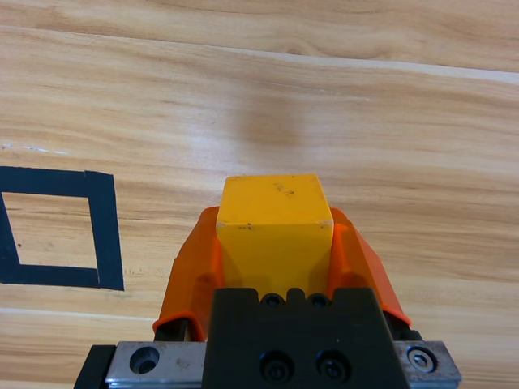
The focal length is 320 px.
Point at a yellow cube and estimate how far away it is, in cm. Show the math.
Pixel: (274, 222)
Endpoints: (218, 238), (332, 234)
Size in pixels = sqrt((332 - 218)^2 + (238 - 234)^2) = 114 px
Actual size: about 4.0 cm
Distance from the camera = focal length * actual size / size in pixels = 320 * 4.0 / 114 = 11.2 cm
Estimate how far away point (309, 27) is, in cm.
18.4
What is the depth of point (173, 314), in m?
0.089
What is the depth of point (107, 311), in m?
0.272
